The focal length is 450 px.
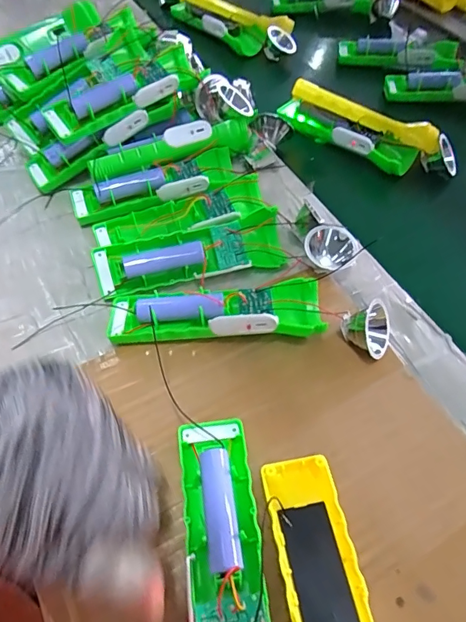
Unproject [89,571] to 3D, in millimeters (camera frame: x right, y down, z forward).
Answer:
(-60, 109, 187)

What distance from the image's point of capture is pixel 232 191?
410 mm

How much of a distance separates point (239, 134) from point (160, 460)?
0.32 meters

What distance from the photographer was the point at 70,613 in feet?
0.80

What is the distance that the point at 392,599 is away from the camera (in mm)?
252

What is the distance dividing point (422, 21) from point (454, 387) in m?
0.63

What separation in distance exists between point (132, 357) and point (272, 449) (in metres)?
0.12

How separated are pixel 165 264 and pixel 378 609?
0.27 meters

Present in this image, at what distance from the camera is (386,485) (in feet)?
0.95

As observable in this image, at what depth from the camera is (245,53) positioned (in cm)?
61.1

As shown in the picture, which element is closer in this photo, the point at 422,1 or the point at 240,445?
the point at 240,445

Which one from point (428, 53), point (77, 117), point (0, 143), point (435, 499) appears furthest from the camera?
point (428, 53)

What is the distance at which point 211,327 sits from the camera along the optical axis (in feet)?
1.07

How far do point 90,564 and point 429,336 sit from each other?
296mm

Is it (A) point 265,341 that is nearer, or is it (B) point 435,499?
(B) point 435,499

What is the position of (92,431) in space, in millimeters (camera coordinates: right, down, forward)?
(-60, 51, 189)

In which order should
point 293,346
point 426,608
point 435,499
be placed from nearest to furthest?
point 426,608, point 435,499, point 293,346

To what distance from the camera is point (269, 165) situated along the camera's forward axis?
0.46 meters

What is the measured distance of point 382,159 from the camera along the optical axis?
1.551ft

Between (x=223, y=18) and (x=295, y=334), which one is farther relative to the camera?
(x=223, y=18)

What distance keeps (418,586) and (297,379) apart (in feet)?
0.47

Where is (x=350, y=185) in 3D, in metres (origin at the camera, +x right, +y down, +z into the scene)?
(0.141, -0.151, 0.534)

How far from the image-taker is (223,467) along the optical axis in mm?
266
